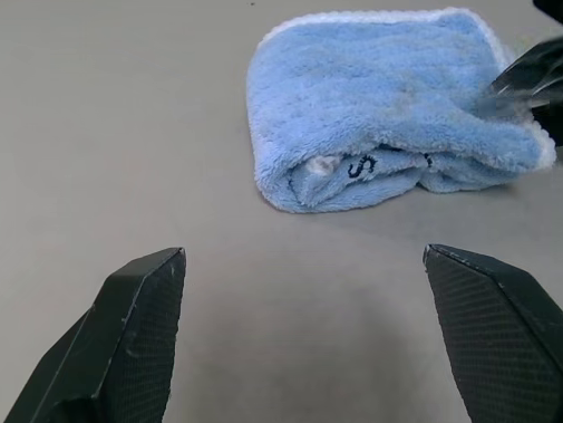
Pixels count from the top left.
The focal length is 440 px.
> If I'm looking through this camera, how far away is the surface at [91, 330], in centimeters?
~6.6cm
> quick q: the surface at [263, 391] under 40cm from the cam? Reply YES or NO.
YES
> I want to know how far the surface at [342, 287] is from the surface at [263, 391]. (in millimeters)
~56mm
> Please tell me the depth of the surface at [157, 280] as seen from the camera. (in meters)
~0.083m
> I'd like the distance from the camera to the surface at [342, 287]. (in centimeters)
~18.4cm
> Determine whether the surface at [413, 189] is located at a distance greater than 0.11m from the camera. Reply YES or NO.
YES
